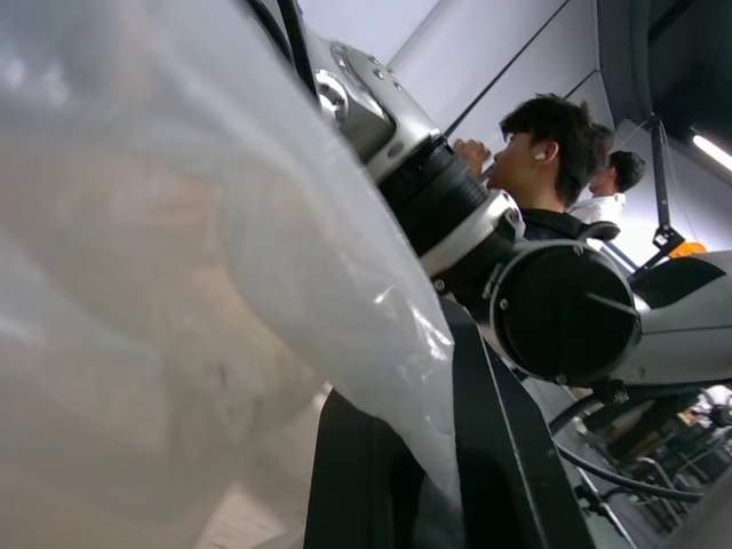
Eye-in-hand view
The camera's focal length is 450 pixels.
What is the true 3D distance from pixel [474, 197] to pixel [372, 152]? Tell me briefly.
They're about 53 millimeters apart.
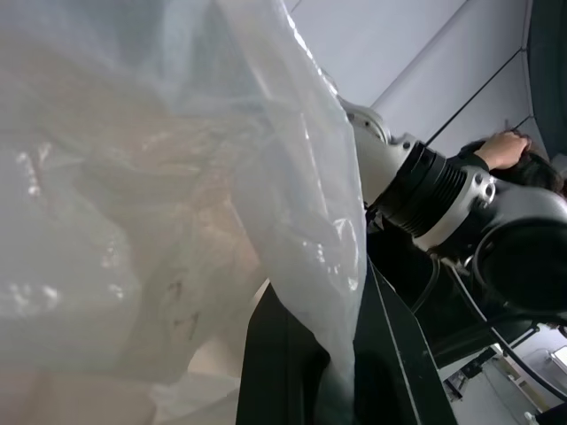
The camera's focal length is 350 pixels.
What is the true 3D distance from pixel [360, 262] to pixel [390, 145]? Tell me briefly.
They're about 177 millimeters apart.
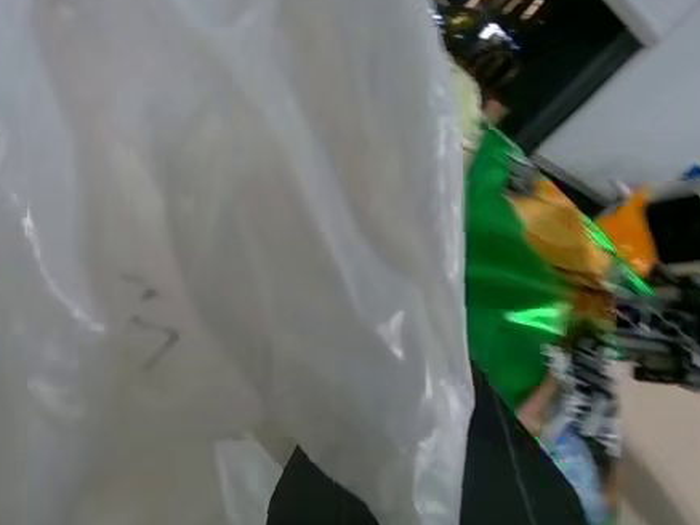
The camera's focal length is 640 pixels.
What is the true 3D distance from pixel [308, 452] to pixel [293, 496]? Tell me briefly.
They're about 5 millimeters apart.
